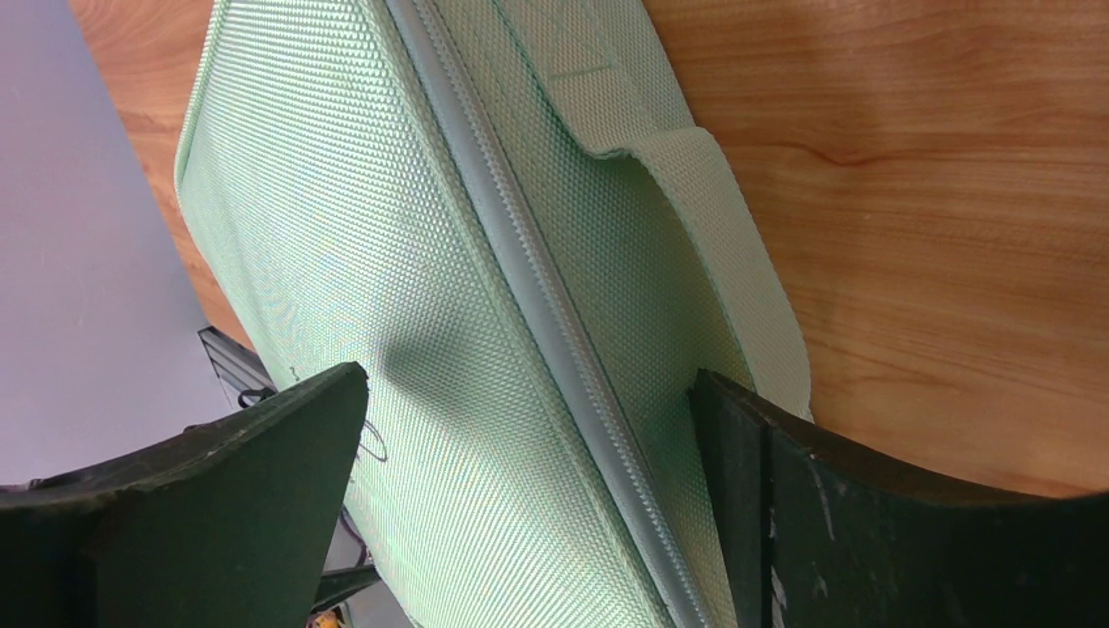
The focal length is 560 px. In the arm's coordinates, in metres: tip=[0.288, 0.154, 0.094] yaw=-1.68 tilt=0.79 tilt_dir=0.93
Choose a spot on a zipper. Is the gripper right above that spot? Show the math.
Zipper: at (506, 219)
Where the gripper would land: (526, 378)
Gap right in the picture ≈ 0.006 m, ignoring height (the point only appears left of the landing spot because of the viewpoint)
Gap up in the picture ≈ 0.049 m
Picture right, in the arm's axes = (cos(yaw), sin(yaw)) = (cos(-1.68), sin(-1.68)) = (-0.109, -0.994)
Picture up, in the arm's axes = (-sin(yaw), cos(yaw)) = (0.994, -0.109)
Move = gap right * picture right + gap up * picture up = 0.006 * (-0.109, -0.994) + 0.049 * (0.994, -0.109) = (0.048, -0.011) m
Target = tip + move = (0.288, 0.154) + (0.048, -0.011) = (0.336, 0.143) m
Length of the move = sqrt(0.048^2 + (-0.011)^2) = 0.049 m
Lined up (within 0.02 m)? 0.049 >= 0.02, so no
